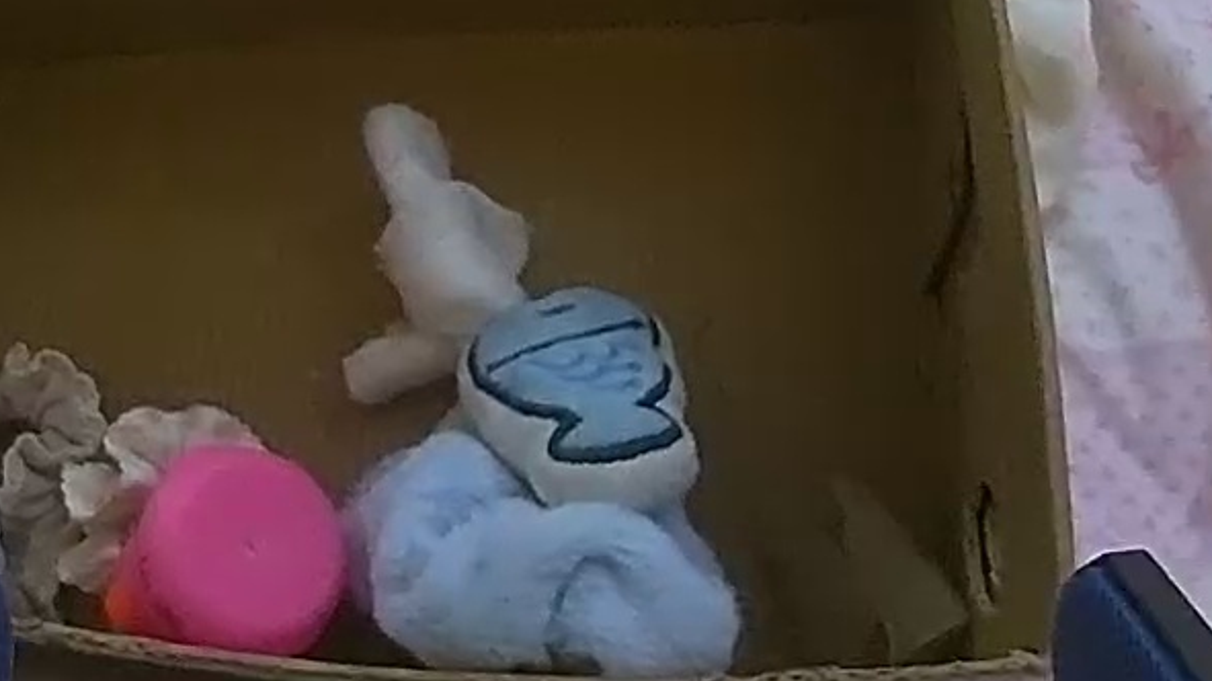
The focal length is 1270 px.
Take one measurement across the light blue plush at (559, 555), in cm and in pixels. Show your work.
Real span ≈ 6.9 cm
Edge pixels: (352, 546), (716, 562)
Apparent span = √((716 - 352)² + (562 - 546)²) = 364 px
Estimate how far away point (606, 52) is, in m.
0.339
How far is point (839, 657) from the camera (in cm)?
24.7
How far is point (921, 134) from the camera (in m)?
0.303
